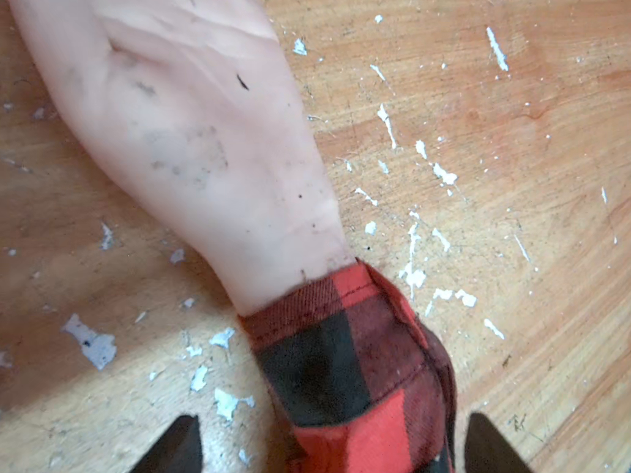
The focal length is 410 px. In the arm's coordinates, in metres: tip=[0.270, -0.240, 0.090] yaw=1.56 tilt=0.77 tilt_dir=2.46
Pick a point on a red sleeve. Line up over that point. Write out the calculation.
Red sleeve: pixel (357, 369)
Where the gripper would land: (229, 358)
Gap right in the picture: about 0.023 m
Gap up in the picture: about 0.005 m, after correcting for the viewing angle (in raw pixels, the point is below the landing spot)
Picture right, in the arm's axes = (cos(yaw), sin(yaw)) = (cos(1.56), sin(1.56)) = (0.011, 1.000)
Picture up, in the arm's axes = (-sin(yaw), cos(yaw)) = (-1.000, 0.011)
Move = gap right * picture right + gap up * picture up = 0.023 * (0.011, 1.000) + 0.005 * (-1.000, 0.011) = (-0.005, 0.023) m
New position = tip + move = (0.270, -0.240) + (-0.005, 0.023) = (0.265, -0.217) m
Length of the move = sqrt((-0.005)^2 + 0.023^2) = 0.024 m
Already lined up (within 0.02 m)? 0.024 >= 0.02, so no
